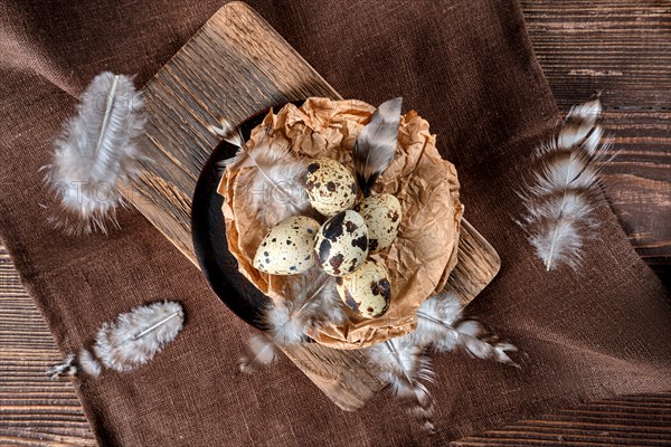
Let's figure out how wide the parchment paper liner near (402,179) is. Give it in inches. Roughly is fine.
I'd estimate 5 in.
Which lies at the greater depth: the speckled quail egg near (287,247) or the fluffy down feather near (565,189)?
The fluffy down feather, by depth.
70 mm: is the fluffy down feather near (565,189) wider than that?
no
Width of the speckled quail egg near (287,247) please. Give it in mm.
24 mm
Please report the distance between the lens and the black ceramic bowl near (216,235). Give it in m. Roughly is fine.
It's roughly 0.39 m from the lens.
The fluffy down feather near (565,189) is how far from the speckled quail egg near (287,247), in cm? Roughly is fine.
Just about 16 cm.
